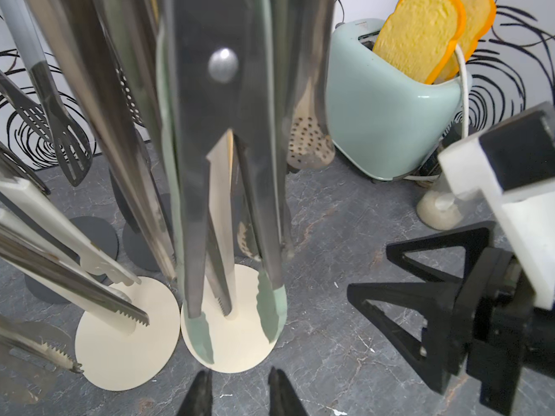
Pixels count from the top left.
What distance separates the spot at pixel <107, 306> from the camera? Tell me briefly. The spot at pixel <107, 306> lies at roughly 0.176 metres from the camera.
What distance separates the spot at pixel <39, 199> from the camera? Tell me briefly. The spot at pixel <39, 199> lies at roughly 0.123 metres from the camera.
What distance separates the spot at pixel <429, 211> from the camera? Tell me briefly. The spot at pixel <429, 211> lies at roughly 0.487 metres from the camera.
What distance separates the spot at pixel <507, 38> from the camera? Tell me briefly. The spot at pixel <507, 38> lies at roughly 0.531 metres from the camera.
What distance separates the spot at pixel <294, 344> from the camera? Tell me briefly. The spot at pixel <294, 344> lies at roughly 0.368 metres from the camera.
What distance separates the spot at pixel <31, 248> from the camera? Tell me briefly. The spot at pixel <31, 248> lies at roughly 0.119 metres from the camera.
